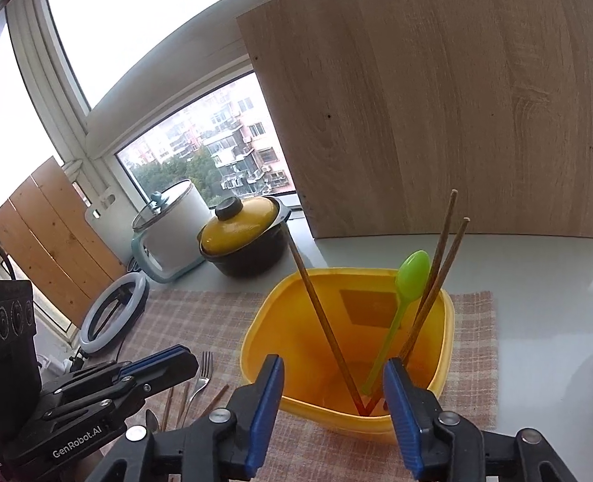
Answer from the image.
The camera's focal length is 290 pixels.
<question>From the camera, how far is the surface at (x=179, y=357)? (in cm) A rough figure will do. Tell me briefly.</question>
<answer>Approximately 16 cm.</answer>
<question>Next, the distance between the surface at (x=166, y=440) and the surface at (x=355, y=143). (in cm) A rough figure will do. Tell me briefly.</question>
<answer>40 cm or so.</answer>
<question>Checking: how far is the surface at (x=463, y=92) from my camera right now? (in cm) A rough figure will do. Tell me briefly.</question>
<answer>29 cm, roughly.</answer>
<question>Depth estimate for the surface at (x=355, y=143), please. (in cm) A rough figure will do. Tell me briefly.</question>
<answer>Around 39 cm.</answer>
